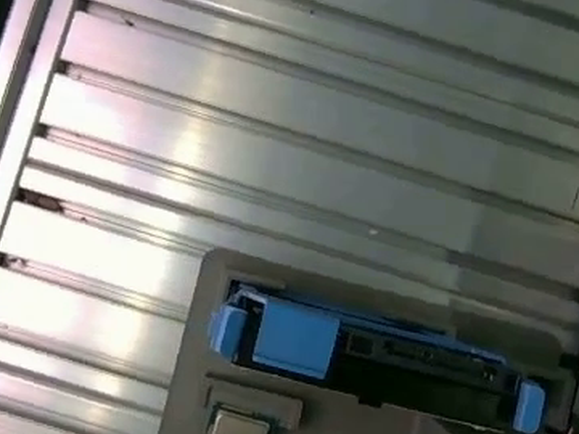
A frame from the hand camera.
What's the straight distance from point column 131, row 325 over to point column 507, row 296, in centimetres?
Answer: Approximately 22cm.
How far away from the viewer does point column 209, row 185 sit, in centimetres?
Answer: I'd estimate 38cm.
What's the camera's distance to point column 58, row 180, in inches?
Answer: 15in, roughly.
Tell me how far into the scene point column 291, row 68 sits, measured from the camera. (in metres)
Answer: 0.39m or so.
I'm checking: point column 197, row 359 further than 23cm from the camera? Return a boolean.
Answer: True
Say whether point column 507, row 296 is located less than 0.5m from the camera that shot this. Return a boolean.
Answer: True
